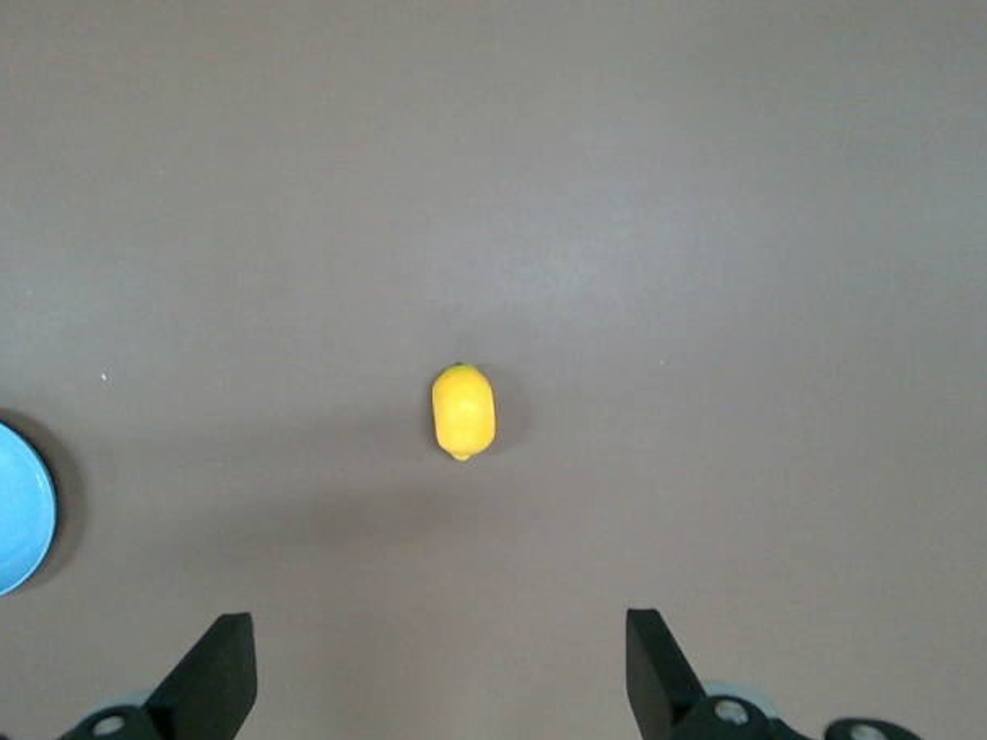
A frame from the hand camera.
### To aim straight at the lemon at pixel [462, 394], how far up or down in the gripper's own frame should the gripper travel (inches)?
Moving 0.4 in up aligns it.

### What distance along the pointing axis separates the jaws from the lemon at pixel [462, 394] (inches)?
That'd be 16.3 in.

